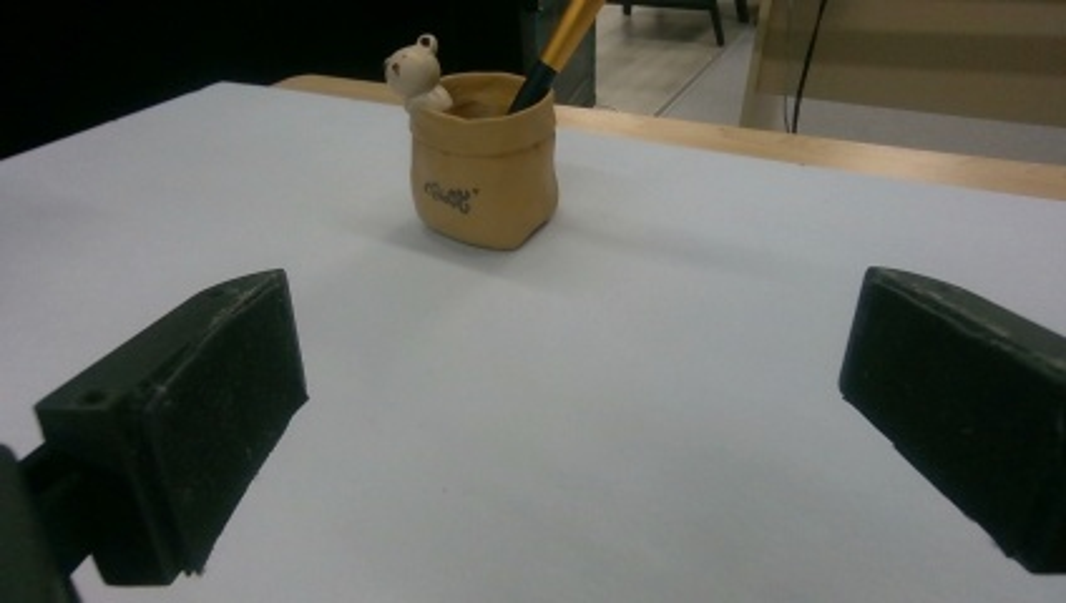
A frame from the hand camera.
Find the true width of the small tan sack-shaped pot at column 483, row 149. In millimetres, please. Just about 75 millimetres.
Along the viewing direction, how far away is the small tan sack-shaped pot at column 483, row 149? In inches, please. It's 10.6 inches away.
